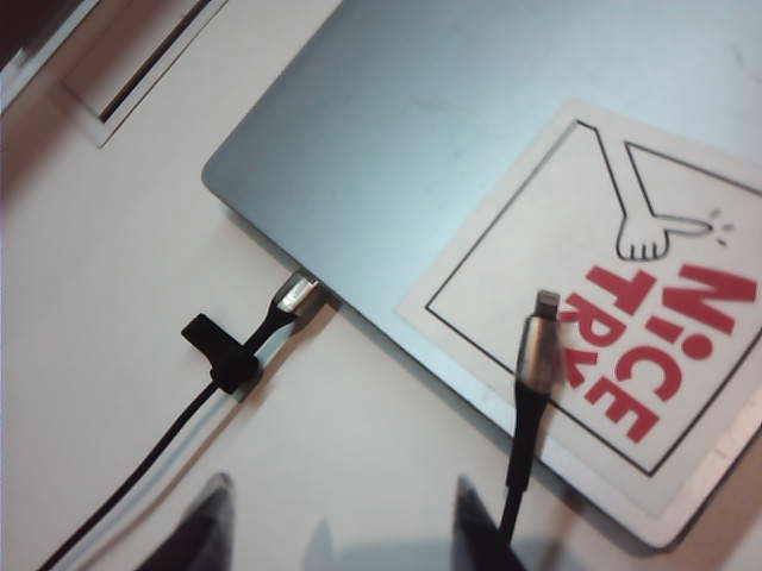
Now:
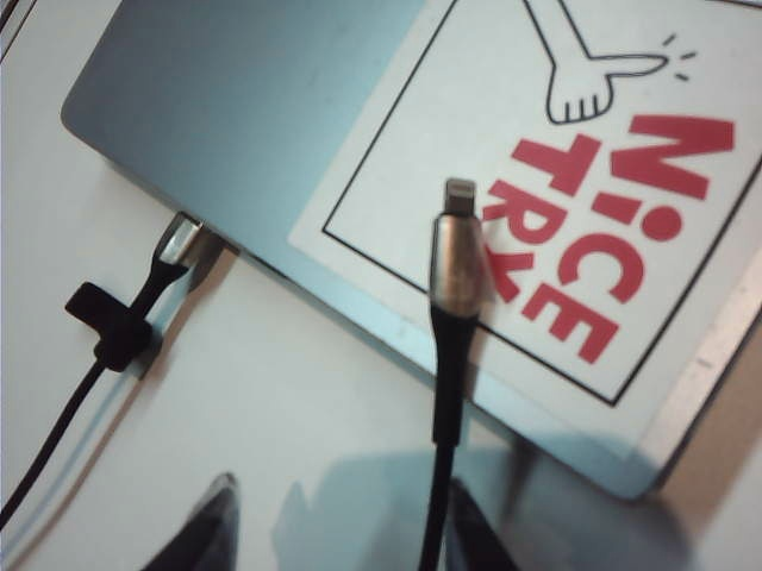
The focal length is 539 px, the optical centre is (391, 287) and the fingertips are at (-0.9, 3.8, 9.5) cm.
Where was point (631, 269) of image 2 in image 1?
[672, 377]
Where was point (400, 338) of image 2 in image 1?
[484, 402]
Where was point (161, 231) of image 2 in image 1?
[277, 282]
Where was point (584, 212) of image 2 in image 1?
[639, 328]
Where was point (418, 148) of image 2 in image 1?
[511, 258]
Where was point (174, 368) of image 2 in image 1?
[271, 397]
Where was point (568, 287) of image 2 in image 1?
[623, 383]
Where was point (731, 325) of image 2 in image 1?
[742, 428]
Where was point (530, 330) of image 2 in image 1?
[590, 410]
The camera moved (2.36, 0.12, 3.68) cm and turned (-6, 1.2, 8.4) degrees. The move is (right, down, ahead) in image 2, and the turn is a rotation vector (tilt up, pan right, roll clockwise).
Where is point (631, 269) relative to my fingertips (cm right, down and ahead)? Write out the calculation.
Same point in image 1: (672, 377)
Lens distortion: small
Corrected for the turn = (672, 377) rotated by (6, -1.2, -8.4) degrees = (662, 279)
Parallax in x = 662 − 631 = 31 px
Pixels from centre = 662 − 391 = 271 px
Depth = (focal length × move right − pixels from centre × move ahead) ÷ parallax = (539 × 2.36 − 271 × 3.68) ÷ 31 = (1272.04 − 997.28) ÷ 31 = 274.76 ÷ 31 = 8.9 cm
Right of the camera = (x − centre x) × depth ÷ focal length = (631 − 391) × 8.9 ÷ 539 = 4.0 cm
Down from the camera = (y − centre y) × depth ÷ focal length = (269 − 287) × 8.9 ÷ 539 = -0.3 cm
From the fingertips = (right, down, depth) − fingertips = (4.0, -0.3, 8.9) − (-0.9, 3.8, 9.5) = (4.9, -4.1, -0.6) cm
Is that point where the fingertips would close? no
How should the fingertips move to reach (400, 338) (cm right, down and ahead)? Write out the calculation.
Same point in image 1: (484, 402)
Lens distortion: small
Corrected for the turn = (484, 402) rotated by (6, -1.2, -8.4) degrees = (483, 330)
Parallax in x = 483 − 400 = 83 px
Pixels from centre = 483 − 391 = 92 px
Depth = (focal length × move right − pixels from centre × move ahead) ÷ parallax = (539 × 2.36 − 92 × 3.68) ÷ 83 = (1272.04 − 338.56) ÷ 83 = 933.48 ÷ 83 = 11.2 cm
Right of the camera = (x − centre x) × depth ÷ focal length = (400 − 391) × 11.2 ÷ 539 = 0.2 cm
Down from the camera = (y − centre y) × depth ÷ focal length = (338 − 287) × 11.2 ÷ 539 = 1.1 cm
From the fingertips = (right, down, depth) − fingertips = (0.2, 1.1, 11.2) − (-0.9, 3.8, 9.5) = (1.1, -2.7, 1.7) cm
Is that point where the fingertips would close? no
